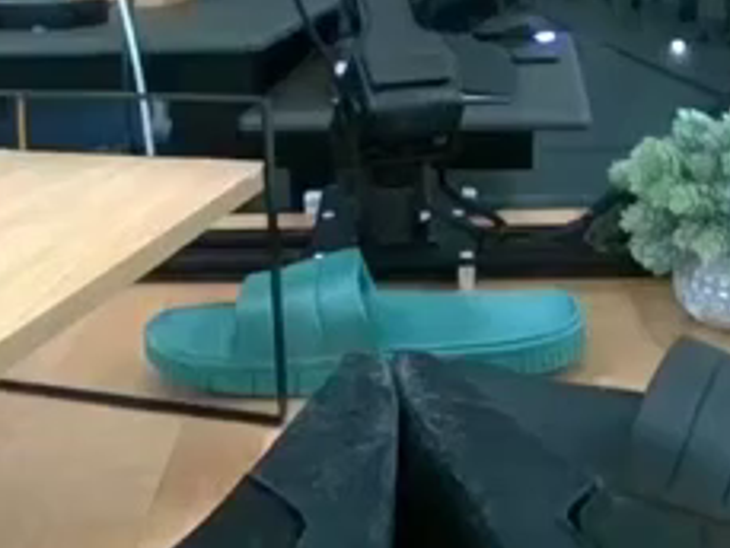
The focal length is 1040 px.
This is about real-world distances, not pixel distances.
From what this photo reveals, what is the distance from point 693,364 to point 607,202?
0.951 ft

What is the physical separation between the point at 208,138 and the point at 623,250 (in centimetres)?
48.6

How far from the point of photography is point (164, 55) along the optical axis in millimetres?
1050

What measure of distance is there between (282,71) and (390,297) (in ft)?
1.702

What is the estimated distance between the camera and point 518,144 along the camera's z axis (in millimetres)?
1056

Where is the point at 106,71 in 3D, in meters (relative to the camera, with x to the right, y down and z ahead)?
(-0.273, -0.214, 1.064)

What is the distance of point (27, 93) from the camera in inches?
42.04

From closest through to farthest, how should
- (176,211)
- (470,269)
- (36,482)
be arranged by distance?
1. (176,211)
2. (36,482)
3. (470,269)

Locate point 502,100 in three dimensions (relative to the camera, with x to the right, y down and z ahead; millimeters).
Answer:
(141, -183, 1087)

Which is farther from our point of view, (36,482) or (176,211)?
(36,482)

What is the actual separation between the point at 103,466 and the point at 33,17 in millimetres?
791

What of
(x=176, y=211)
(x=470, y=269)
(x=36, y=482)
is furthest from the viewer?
(x=470, y=269)

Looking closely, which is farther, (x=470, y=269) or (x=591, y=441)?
(x=470, y=269)

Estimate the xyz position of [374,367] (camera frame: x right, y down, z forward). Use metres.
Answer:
(0.001, 0.009, 0.098)

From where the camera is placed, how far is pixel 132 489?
50.9 centimetres

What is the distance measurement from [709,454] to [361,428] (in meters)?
0.397

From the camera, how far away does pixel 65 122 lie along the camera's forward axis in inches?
43.33

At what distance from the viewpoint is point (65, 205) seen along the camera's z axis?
459 millimetres

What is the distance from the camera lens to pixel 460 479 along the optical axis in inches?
2.97

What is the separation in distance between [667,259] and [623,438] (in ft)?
0.697

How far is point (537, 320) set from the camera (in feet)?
2.038

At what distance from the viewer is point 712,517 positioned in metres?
0.445
